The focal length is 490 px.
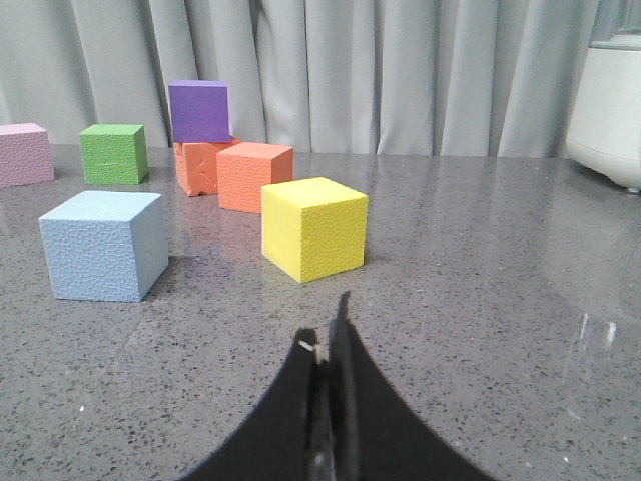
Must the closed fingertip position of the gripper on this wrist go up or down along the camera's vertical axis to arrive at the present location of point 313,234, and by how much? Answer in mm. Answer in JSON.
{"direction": "up", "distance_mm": 28}

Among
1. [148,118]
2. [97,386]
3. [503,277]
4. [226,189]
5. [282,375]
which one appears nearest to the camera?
[282,375]

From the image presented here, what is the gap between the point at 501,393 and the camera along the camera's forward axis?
0.258 m

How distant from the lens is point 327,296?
0.349 m

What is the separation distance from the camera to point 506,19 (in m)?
0.706

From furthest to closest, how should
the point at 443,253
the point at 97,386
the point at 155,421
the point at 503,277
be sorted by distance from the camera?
1. the point at 443,253
2. the point at 503,277
3. the point at 97,386
4. the point at 155,421

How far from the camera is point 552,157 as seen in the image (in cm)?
77.4

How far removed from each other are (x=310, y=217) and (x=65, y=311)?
173 millimetres

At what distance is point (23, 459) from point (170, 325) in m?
0.111

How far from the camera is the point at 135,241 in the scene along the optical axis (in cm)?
32.5

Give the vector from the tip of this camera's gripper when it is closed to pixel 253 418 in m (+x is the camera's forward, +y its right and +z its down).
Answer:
(-0.039, -0.013, -0.002)

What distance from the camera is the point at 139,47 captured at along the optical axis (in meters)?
0.718

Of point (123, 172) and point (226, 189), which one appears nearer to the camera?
point (226, 189)

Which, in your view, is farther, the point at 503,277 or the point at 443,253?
the point at 443,253

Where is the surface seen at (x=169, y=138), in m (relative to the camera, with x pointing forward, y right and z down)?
(0.770, -0.229, -0.140)

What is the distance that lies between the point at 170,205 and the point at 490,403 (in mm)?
380

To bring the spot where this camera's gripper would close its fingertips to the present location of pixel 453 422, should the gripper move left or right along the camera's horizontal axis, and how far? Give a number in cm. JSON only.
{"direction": "right", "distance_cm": 6.2}

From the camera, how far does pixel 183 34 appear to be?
0.714 metres

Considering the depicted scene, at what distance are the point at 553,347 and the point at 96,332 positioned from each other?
0.276 meters

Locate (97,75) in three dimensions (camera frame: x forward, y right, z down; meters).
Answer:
(0.728, -0.322, -0.224)

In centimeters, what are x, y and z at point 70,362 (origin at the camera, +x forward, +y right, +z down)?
(27.5, -13.6, 7.4)

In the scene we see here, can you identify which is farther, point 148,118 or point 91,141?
point 148,118

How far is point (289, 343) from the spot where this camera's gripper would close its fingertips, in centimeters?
18.3

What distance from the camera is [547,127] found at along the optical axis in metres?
0.753

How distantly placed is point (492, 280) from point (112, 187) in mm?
426

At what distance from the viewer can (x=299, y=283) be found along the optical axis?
1.200ft

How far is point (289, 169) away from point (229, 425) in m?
0.333
